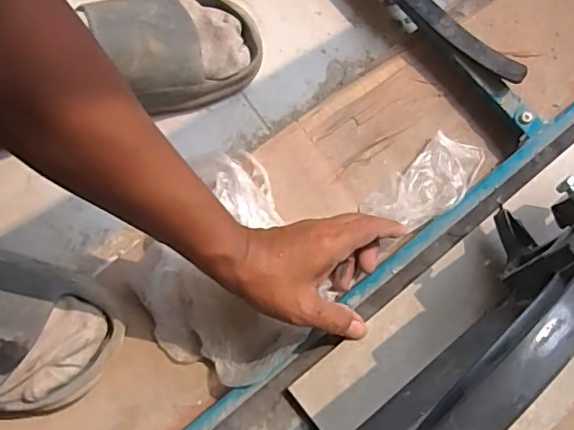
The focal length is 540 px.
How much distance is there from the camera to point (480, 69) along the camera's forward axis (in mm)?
464

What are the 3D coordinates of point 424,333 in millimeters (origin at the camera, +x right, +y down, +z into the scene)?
(115, 97, 438)

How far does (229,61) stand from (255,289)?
0.735 feet

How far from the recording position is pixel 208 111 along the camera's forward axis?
0.548 metres

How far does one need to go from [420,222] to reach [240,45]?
23.7 centimetres

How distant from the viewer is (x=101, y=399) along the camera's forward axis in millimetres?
521

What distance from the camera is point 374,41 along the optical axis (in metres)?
0.526

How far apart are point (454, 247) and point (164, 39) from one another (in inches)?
12.37

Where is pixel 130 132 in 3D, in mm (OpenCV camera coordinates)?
(-87, -50, 341)

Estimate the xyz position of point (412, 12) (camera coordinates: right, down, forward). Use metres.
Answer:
(0.120, -0.195, 0.490)

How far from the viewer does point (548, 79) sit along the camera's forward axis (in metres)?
0.482

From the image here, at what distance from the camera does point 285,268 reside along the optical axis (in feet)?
1.348

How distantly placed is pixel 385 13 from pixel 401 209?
0.212 metres

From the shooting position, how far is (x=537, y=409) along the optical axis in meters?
0.413

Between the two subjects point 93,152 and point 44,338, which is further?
point 44,338

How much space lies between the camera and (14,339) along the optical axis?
49.1cm

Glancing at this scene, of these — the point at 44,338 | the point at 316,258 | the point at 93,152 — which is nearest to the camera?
the point at 93,152

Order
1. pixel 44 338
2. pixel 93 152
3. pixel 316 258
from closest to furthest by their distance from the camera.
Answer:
pixel 93 152, pixel 316 258, pixel 44 338

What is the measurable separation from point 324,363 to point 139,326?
0.173 meters

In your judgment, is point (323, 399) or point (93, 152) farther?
point (323, 399)

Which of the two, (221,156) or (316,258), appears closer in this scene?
(316,258)

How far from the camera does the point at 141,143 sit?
0.349 m

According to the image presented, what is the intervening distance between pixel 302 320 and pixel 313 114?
8.11 inches
